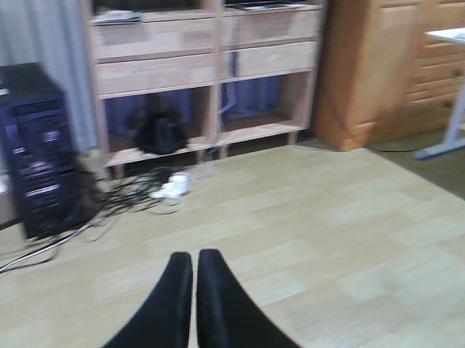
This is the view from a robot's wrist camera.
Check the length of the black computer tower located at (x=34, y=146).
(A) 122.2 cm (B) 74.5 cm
(B) 74.5 cm

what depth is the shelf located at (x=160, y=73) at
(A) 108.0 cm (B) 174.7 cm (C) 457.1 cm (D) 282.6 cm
(B) 174.7 cm

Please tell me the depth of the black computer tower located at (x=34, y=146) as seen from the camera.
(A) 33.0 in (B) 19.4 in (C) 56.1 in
(C) 56.1 in

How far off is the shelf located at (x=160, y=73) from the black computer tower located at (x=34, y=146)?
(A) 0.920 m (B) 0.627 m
(B) 0.627 m

